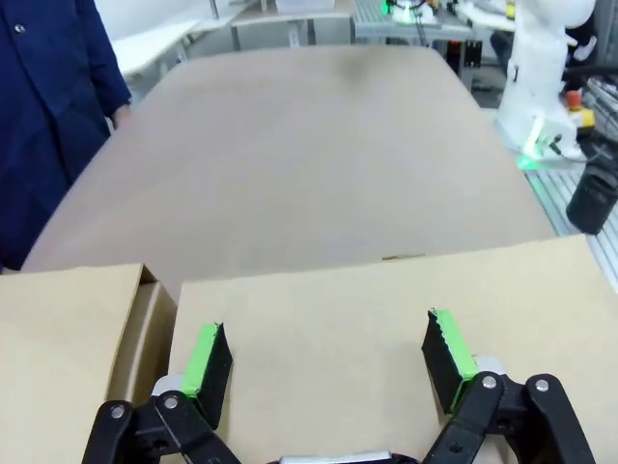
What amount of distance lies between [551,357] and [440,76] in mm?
560

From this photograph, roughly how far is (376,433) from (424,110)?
0.460 m

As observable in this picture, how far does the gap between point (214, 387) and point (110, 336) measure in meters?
0.075

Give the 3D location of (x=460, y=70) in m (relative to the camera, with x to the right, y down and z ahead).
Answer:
(0.776, -0.859, 1.547)

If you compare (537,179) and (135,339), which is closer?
(135,339)

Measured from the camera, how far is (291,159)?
40.7cm

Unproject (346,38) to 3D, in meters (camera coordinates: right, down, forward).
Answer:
(0.265, -1.427, 2.229)

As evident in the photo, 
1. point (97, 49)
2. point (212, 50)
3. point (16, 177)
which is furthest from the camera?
point (212, 50)

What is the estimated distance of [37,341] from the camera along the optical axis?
0.151 metres

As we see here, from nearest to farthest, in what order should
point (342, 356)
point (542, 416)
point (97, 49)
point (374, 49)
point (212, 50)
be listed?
point (542, 416) → point (342, 356) → point (97, 49) → point (374, 49) → point (212, 50)

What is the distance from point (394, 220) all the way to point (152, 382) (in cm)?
25.2

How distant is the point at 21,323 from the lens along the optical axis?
16.0cm

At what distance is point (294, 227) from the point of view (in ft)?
1.091

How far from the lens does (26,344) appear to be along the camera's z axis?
0.493 ft

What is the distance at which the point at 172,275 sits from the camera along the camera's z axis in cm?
30.3

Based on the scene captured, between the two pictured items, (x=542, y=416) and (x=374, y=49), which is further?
(x=374, y=49)

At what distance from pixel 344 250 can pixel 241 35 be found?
252.5 cm

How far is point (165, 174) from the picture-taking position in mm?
413

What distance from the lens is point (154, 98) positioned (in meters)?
0.585

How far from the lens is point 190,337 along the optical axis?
0.529ft

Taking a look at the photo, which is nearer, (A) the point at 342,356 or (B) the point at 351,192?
(A) the point at 342,356

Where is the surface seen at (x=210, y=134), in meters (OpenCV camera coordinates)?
(-0.140, -0.144, 0.465)

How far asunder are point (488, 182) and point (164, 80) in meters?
0.641
